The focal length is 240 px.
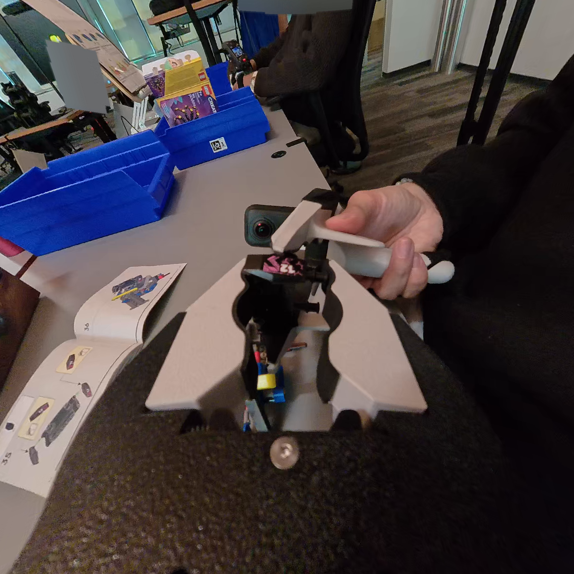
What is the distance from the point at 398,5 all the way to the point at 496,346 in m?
4.19

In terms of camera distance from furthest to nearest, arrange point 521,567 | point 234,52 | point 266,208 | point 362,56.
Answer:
point 234,52 > point 362,56 > point 266,208 > point 521,567

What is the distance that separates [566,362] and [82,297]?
51.8cm

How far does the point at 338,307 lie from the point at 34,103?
148.01 inches

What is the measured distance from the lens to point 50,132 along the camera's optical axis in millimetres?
2442

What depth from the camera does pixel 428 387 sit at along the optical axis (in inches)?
2.64

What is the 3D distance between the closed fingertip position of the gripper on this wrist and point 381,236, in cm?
10.0

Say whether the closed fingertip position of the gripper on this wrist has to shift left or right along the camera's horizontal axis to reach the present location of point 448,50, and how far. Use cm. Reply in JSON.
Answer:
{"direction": "right", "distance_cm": 182.3}

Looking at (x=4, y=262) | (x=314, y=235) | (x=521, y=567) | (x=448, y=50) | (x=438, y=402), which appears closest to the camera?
(x=521, y=567)

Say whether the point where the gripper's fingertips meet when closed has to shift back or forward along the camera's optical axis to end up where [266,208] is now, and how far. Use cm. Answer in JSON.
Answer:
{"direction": "forward", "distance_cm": 10.0}

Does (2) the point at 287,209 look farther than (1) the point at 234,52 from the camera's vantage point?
No

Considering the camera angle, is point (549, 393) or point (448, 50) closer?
point (549, 393)

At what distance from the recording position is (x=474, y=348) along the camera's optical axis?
19.1cm

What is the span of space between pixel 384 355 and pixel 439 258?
162mm

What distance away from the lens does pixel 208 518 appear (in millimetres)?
41

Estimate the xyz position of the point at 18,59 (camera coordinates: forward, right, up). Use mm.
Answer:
(4281, -4775, 4036)

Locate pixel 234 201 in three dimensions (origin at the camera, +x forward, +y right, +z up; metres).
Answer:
(0.447, -0.097, 0.159)

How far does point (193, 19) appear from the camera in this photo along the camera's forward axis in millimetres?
1911

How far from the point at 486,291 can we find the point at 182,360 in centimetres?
23.4

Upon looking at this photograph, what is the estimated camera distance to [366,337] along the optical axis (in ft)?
0.27

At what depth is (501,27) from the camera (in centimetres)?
223.4

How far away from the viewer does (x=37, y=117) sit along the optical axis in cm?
232.8

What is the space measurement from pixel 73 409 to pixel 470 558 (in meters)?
0.31

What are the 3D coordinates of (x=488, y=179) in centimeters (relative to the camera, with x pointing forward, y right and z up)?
(20.6, 17.3, 9.2)

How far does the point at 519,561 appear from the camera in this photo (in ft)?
0.13

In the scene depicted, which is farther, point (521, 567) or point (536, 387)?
point (536, 387)

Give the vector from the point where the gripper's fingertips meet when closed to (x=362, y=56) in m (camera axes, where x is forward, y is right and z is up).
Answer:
(0.680, 0.261, 0.781)
